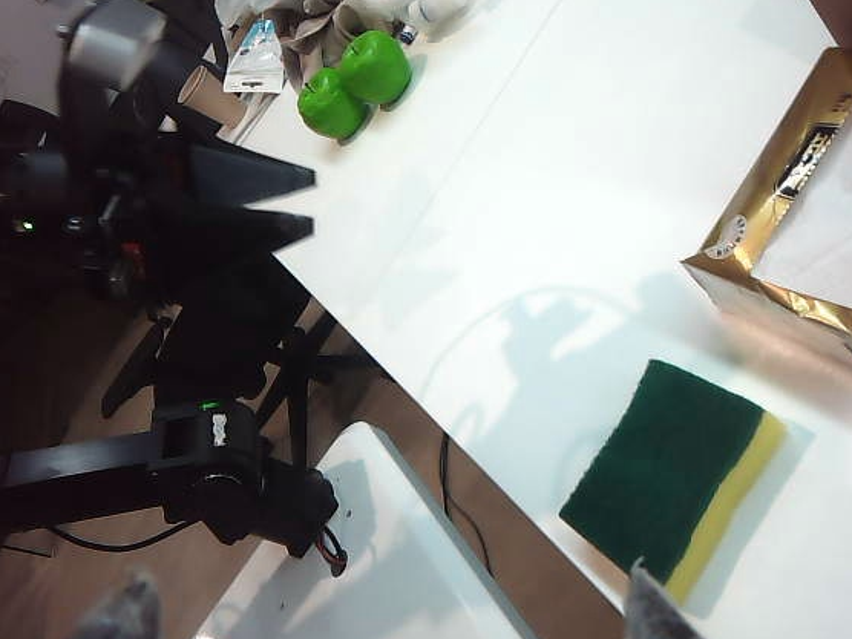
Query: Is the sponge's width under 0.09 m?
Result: yes
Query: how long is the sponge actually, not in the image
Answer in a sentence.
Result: In real life, the sponge is about 0.100 m long.
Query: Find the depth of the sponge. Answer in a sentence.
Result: Along the camera's viewing axis, the sponge is 0.343 m out.
